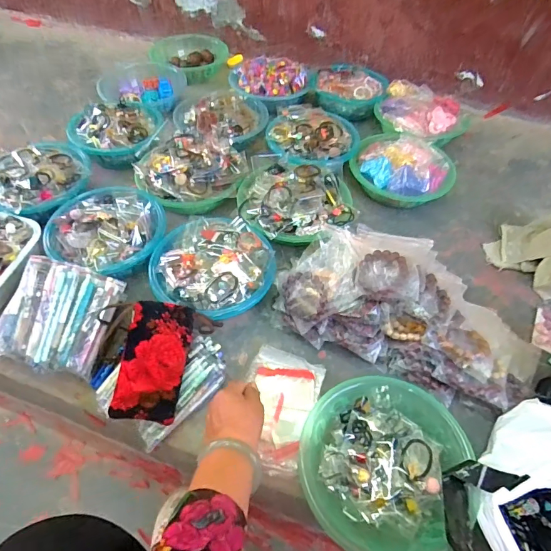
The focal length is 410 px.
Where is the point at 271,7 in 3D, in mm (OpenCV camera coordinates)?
(-13, -828, 1253)

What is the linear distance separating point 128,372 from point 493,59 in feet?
4.167

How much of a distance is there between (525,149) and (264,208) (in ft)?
2.815

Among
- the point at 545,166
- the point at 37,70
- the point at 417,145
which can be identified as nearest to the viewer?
the point at 417,145

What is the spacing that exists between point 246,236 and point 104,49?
1099mm

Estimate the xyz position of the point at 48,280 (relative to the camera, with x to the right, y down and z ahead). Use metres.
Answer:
(-0.354, 0.007, 0.632)

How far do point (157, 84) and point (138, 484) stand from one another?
3.361 ft

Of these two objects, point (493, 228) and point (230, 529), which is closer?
point (230, 529)

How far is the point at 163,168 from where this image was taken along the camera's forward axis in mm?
853

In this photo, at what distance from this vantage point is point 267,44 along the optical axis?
1329 mm

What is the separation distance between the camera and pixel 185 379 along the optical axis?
2.040ft

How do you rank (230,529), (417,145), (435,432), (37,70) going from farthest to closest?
(37,70) > (417,145) > (435,432) > (230,529)

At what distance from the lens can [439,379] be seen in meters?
0.658

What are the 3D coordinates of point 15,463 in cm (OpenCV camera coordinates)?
(-48.2, 34.8, 75.3)

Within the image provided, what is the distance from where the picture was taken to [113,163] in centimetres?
98.0

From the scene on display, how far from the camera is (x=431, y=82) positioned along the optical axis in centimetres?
126.3

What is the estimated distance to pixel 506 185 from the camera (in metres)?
1.092

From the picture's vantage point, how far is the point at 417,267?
2.174 ft

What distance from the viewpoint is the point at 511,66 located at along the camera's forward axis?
45.95 inches

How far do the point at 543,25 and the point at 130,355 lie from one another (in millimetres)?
1299

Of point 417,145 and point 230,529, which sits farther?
point 417,145

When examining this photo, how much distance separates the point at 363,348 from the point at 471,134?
82.3 cm
